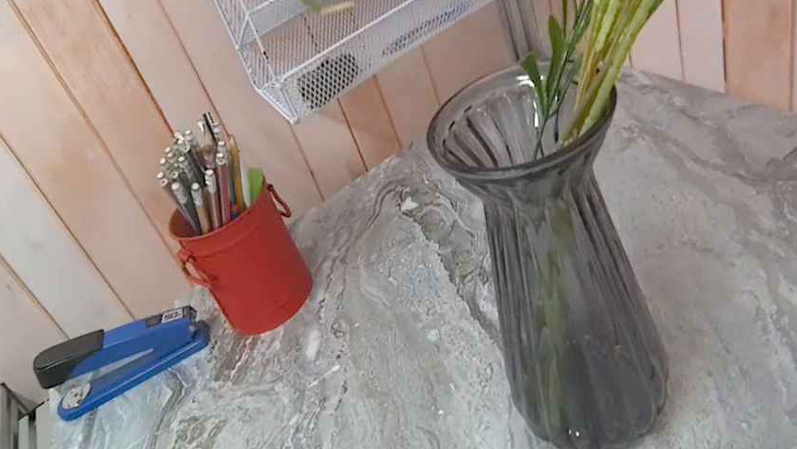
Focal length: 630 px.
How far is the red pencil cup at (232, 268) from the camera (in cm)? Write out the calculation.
Physical size: about 9.8 cm
Edges: (192, 281), (297, 248)
Apparent size = sqrt((297 - 192)^2 + (281 - 248)^2) = 110 px
Depth = focal length * physical size / apparent size = 630 * 9.8 / 110 = 56.1 cm
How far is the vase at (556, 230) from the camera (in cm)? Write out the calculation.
Physical size: about 22.2 cm
Edges: (503, 71), (628, 443)
Apparent size = sqrt((628 - 503)^2 + (443 - 71)^2) = 392 px
Depth = focal length * physical size / apparent size = 630 * 22.2 / 392 = 35.7 cm
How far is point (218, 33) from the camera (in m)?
0.69
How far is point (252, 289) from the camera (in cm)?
57.5
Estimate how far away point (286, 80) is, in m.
0.61
